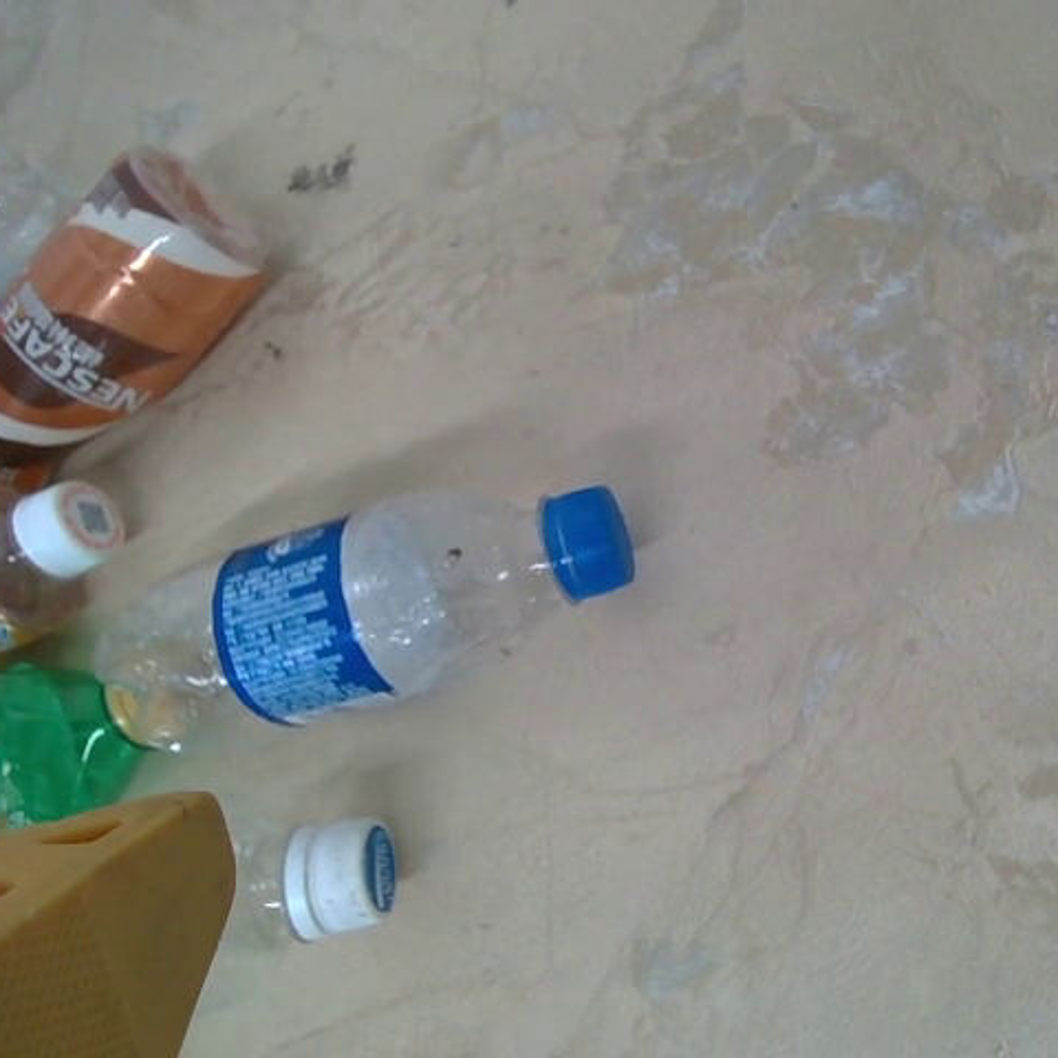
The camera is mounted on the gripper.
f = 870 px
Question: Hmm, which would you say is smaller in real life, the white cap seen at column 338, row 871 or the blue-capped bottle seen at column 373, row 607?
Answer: the white cap

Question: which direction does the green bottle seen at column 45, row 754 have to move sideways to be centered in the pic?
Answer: right

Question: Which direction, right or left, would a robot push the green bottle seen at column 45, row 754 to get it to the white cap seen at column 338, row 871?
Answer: right

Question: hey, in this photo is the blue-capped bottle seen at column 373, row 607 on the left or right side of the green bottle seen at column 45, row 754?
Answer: right

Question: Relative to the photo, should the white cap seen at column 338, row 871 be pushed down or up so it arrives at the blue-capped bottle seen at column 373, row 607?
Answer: up

